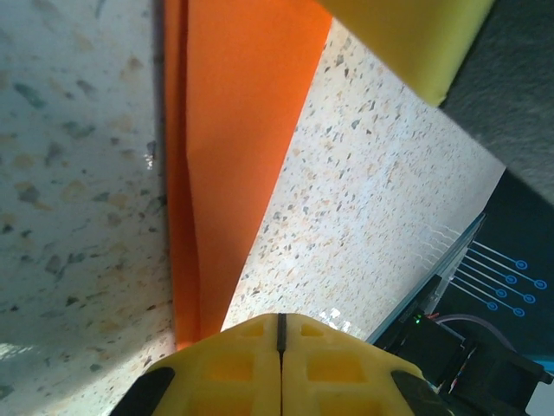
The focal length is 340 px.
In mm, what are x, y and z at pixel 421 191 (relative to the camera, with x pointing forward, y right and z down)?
(211, 91, -10)

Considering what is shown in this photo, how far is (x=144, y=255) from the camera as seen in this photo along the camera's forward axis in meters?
0.072

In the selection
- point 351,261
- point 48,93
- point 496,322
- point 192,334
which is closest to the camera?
point 48,93

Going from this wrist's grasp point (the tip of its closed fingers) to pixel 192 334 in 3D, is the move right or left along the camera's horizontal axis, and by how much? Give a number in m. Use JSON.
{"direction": "left", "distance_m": 0.026}

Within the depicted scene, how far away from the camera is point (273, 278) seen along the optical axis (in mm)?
120

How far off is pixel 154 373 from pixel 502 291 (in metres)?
0.744

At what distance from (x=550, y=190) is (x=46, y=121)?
0.247ft

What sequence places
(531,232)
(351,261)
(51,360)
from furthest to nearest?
(531,232) → (351,261) → (51,360)

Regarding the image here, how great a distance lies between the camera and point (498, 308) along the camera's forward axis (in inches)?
25.75

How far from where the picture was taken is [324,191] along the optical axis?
0.117m

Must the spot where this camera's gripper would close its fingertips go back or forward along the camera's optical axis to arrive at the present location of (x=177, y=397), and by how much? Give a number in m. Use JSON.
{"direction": "back", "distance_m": 0.039}

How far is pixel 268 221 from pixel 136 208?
0.044 m

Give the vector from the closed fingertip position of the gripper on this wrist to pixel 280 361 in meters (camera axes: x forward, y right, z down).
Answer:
(-0.028, -0.001, -0.005)

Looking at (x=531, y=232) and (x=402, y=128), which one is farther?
(x=531, y=232)

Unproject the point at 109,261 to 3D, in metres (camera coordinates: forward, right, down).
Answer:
(0.066, -0.033, 0.011)

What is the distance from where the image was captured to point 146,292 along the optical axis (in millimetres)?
78

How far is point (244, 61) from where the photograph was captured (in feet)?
0.215

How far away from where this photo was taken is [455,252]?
0.532 metres

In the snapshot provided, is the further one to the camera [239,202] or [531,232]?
[531,232]

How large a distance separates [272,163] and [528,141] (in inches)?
2.09

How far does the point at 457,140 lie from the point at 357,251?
10.9cm

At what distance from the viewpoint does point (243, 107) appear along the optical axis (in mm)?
71

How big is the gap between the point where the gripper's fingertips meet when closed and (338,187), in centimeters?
5.6

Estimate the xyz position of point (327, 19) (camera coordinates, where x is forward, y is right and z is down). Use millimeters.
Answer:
(76, 12, -43)

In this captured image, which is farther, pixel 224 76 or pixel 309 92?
pixel 309 92

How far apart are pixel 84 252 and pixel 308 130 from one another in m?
0.063

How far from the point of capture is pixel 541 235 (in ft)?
1.851
